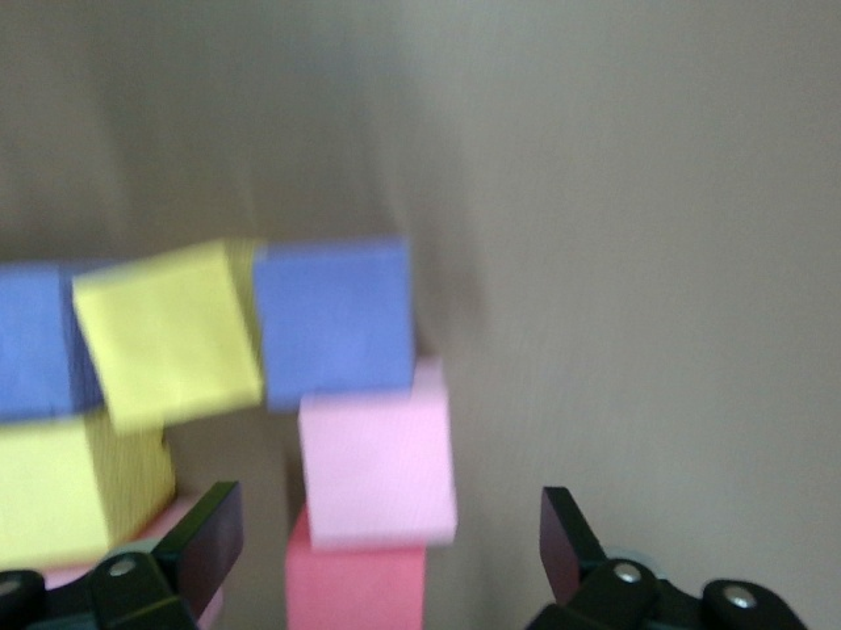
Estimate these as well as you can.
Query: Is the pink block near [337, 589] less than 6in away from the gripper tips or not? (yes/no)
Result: yes
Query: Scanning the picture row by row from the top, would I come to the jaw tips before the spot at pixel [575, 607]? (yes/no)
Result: yes
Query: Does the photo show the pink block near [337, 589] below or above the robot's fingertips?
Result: below
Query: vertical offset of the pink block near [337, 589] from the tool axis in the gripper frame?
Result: 2.1in down
